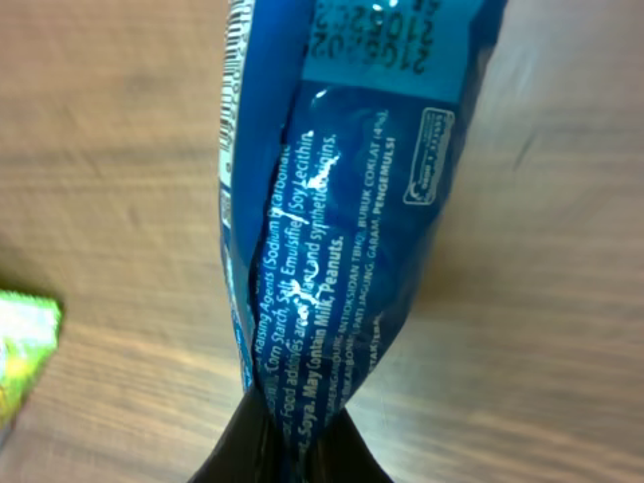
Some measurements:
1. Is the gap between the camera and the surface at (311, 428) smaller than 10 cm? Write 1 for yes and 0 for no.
1
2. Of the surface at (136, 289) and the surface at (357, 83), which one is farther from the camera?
The surface at (136, 289).
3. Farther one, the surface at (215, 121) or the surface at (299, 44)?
The surface at (215, 121).
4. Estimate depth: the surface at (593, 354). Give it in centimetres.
About 16.8 cm.
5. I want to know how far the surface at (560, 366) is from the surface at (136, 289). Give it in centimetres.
About 18.2 cm.
